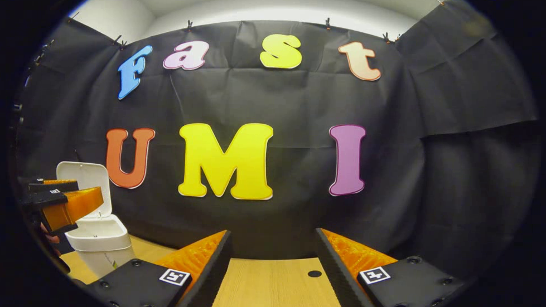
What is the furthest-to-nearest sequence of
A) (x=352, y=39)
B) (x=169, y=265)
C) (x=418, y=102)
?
1. (x=352, y=39)
2. (x=418, y=102)
3. (x=169, y=265)

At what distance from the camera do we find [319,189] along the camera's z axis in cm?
63.5

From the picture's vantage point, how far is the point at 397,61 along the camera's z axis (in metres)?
0.768

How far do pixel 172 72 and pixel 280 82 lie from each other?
0.517 metres

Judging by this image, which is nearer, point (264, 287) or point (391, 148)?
point (264, 287)

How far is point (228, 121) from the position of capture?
650 millimetres

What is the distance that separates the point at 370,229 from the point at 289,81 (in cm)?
83.6

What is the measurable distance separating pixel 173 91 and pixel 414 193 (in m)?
1.236

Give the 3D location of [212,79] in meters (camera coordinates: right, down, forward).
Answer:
(-0.264, -0.365, 0.680)

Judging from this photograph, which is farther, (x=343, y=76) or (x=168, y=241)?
(x=343, y=76)

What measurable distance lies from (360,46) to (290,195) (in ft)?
3.367

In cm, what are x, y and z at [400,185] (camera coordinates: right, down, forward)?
(58.0, 16.5, 65.1)

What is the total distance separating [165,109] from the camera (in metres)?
0.638

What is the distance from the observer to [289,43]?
76.2 cm

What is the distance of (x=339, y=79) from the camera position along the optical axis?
28.40 inches

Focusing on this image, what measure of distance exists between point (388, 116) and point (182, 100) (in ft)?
3.012

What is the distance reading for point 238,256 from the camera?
2.129ft

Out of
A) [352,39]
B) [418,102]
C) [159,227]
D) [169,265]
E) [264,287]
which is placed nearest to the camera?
[169,265]

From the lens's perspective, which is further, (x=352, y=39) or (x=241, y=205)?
(x=352, y=39)

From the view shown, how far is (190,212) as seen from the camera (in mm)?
619

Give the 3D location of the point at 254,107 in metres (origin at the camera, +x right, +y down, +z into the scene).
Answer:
(-0.071, -0.200, 0.663)

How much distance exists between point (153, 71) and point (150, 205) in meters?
0.718

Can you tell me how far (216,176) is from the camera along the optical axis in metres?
0.622
